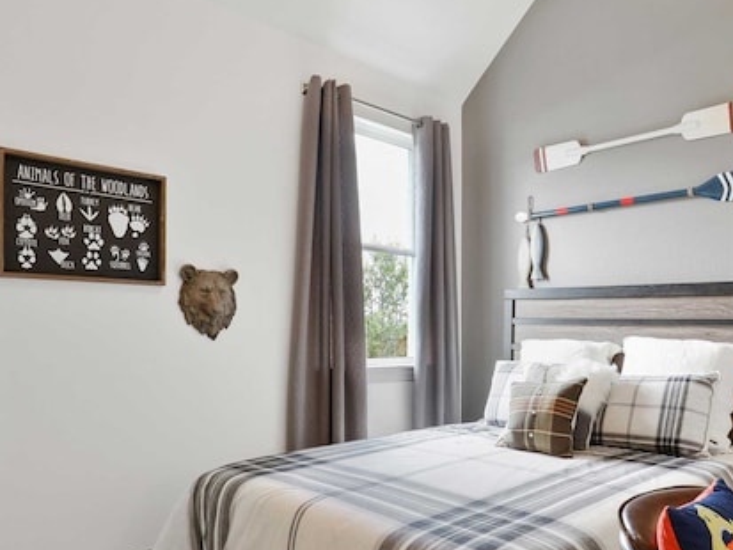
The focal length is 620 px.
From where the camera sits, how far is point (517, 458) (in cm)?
233

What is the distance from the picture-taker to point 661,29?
10.7 ft

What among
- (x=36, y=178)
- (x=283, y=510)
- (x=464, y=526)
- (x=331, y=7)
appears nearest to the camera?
(x=464, y=526)

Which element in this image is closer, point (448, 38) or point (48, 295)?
point (48, 295)

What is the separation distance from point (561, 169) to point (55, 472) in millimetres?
2999

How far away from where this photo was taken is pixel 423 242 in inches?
152

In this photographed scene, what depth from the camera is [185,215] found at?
3.07 m

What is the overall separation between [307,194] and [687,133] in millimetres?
1978

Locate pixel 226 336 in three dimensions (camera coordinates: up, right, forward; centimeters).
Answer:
(-31, -68, 315)

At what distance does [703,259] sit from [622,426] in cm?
106

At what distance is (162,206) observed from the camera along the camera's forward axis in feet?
9.78

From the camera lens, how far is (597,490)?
6.16ft

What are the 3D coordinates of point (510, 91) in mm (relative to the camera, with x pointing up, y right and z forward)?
(1174, 933, 4034)

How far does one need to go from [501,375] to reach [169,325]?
1.64 m

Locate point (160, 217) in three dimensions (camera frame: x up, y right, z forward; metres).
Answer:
(0.25, -0.92, 2.98)

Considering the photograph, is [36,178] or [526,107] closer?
[36,178]

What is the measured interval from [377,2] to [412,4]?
0.71 feet

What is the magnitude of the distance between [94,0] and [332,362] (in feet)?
6.32

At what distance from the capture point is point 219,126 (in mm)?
3197

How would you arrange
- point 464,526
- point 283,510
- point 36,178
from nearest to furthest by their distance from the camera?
point 464,526 < point 283,510 < point 36,178

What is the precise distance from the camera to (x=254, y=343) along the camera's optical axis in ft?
10.7

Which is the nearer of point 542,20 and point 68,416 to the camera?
point 68,416

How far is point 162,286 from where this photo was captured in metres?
2.97
